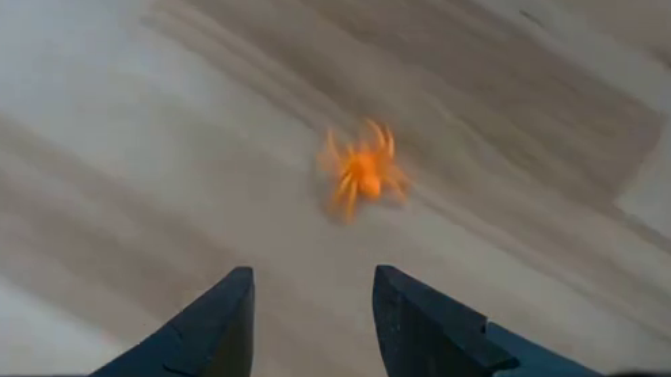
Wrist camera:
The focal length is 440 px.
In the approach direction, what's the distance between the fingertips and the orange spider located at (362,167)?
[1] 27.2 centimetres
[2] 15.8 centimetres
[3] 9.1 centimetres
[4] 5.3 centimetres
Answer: [4]
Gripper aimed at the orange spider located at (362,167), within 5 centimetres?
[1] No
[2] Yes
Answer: [2]
